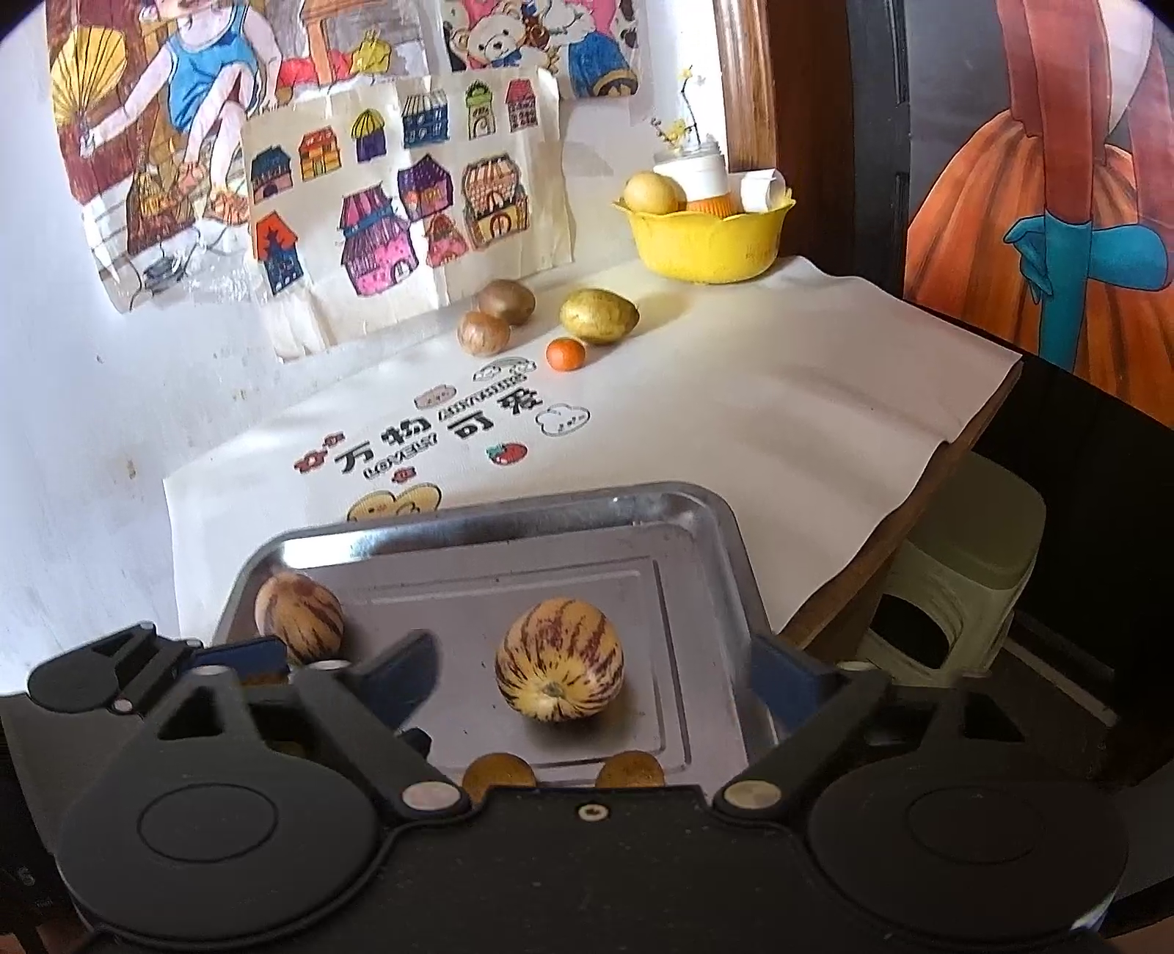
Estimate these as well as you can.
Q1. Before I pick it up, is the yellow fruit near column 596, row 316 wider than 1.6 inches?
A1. yep

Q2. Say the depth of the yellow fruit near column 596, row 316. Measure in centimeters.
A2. 48

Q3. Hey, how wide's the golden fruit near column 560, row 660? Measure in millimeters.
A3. 51

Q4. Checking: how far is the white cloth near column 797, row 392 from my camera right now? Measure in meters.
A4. 0.41

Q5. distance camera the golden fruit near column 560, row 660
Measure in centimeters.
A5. 20

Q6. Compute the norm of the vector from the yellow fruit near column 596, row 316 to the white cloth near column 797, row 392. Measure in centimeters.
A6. 19

